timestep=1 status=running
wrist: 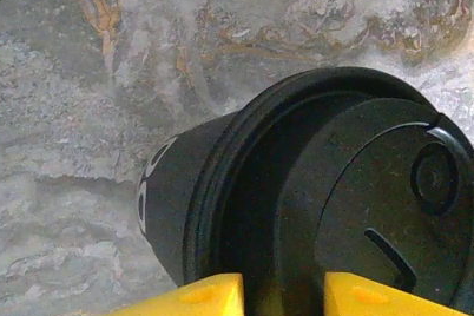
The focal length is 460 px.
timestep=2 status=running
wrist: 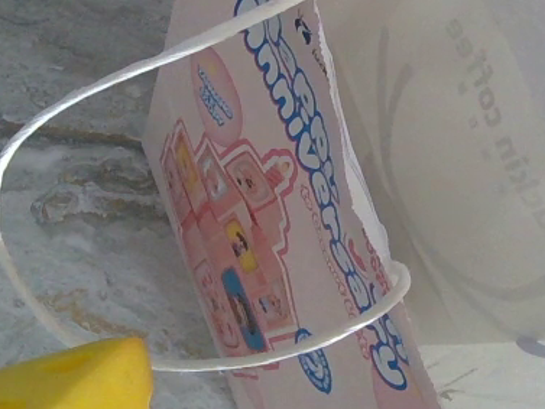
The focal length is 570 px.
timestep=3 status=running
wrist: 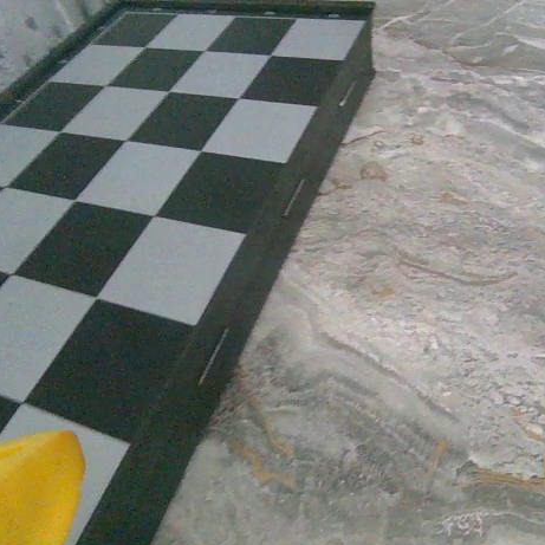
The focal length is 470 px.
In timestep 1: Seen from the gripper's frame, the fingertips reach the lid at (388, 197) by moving 1.0 inches to the right, 0.4 inches up and 0.9 inches forward.
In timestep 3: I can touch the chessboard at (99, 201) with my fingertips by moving 3.5 inches to the left, 0.8 inches up and 4.6 inches forward.
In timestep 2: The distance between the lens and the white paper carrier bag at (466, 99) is 10.7 inches.
